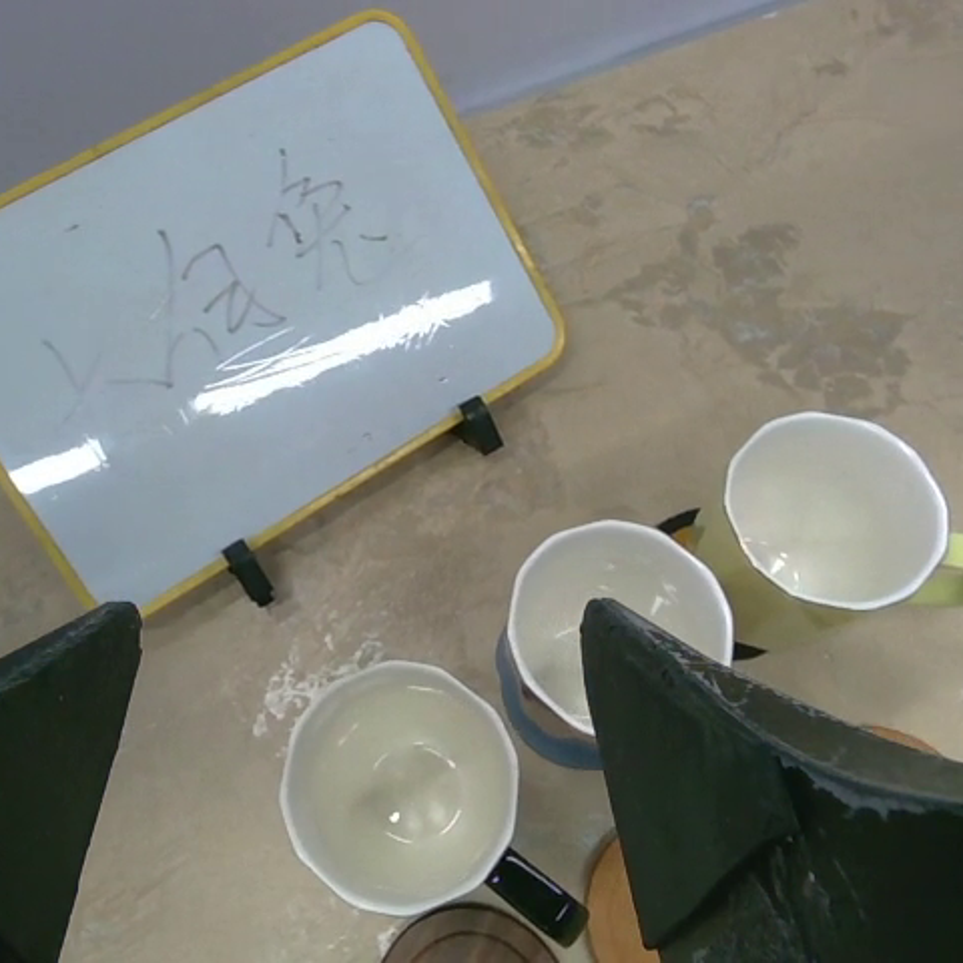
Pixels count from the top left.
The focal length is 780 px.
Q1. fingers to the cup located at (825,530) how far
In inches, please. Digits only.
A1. 10.9

